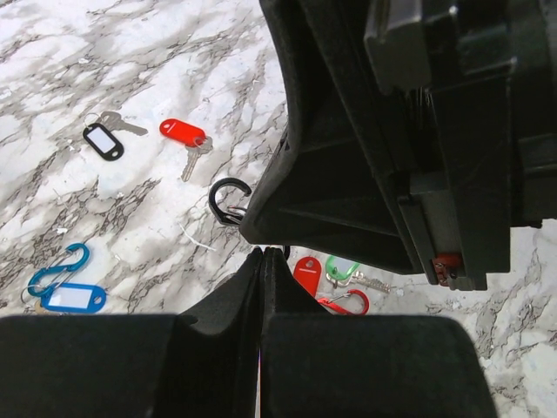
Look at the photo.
Input: I'd like the distance from the camera to point (385, 355). I need it in centimetres.
Output: about 3.1 cm
Input: Estimate, in the real 3D scene, the distance from point (504, 304) to point (499, 90). I need it in centimetres.
Output: about 29.0 cm
Input: Estimate the camera's range to point (504, 304). I need it in centimetres.
Output: about 27.7 cm
Input: Estimate depth: point (531, 162). I need it in centimetres.
Output: about 6.2 cm
Input: Could you estimate how far point (499, 90) is from the camera? I need it in centimetres.
Output: about 4.8 cm
